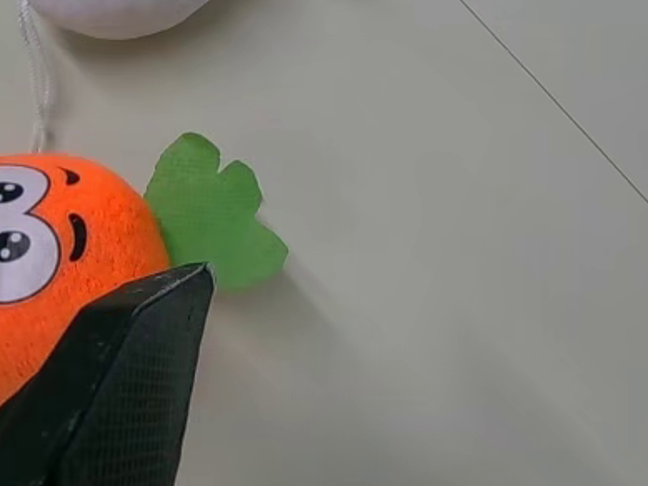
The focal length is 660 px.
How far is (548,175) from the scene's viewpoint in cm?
26.1

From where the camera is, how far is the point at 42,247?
0.163m

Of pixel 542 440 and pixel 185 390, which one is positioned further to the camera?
pixel 542 440

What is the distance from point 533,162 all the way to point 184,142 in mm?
141

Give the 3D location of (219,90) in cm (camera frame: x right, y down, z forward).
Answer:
(-3.9, -5.7, 24.8)

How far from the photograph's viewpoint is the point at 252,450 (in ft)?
0.635

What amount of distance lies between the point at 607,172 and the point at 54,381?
0.251 m

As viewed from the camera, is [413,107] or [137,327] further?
[413,107]

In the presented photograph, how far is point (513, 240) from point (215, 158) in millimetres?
114

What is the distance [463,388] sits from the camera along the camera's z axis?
214 mm

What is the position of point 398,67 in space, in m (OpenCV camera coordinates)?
(0.032, -0.074, 0.271)

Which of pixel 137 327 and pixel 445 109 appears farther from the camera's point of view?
pixel 445 109

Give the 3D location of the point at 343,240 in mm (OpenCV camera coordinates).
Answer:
(7, -1, 229)

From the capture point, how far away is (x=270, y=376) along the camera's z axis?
203 mm

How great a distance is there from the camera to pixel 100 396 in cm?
6.6

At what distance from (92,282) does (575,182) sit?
18.9 cm

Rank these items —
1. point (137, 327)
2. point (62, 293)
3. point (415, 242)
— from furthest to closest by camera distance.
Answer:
point (415, 242)
point (62, 293)
point (137, 327)

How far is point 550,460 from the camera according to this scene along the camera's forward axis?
20.7 cm

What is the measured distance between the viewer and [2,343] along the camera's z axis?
161 mm

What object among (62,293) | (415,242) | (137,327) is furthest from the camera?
(415,242)

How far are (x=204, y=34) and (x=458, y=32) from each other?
11.1 centimetres

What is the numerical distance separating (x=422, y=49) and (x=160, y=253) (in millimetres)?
154

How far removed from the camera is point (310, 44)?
26.8 centimetres
